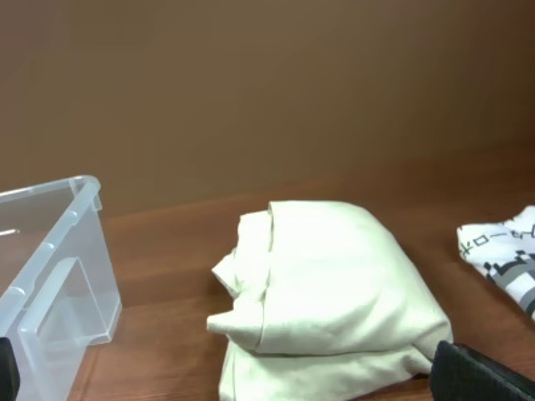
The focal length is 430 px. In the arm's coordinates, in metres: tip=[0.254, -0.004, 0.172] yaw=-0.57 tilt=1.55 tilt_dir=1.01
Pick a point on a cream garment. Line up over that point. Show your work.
Cream garment: pixel (335, 325)
Going straight down, the gripper lands: below the image
Error right in the image ≈ 0.038 m
Error up in the image ≈ 0.142 m
Image right, in the arm's axes = (cos(yaw), sin(yaw)) = (cos(-0.57), sin(-0.57)) = (0.842, -0.540)
Image up, in the arm's axes = (-sin(yaw), cos(yaw)) = (0.540, 0.842)
Move = error right × image right + error up × image up = 0.038 × (0.842, -0.540) + 0.142 × (0.540, 0.842) = (0.109, 0.099) m
New position = tip + move = (0.254, -0.004) + (0.109, 0.099) = (0.363, 0.095) m
Distance to move = √(0.109² + 0.099²) = 0.147 m
Lined up before the move (within 0.02 m)? 0.147 ≥ 0.02, so no
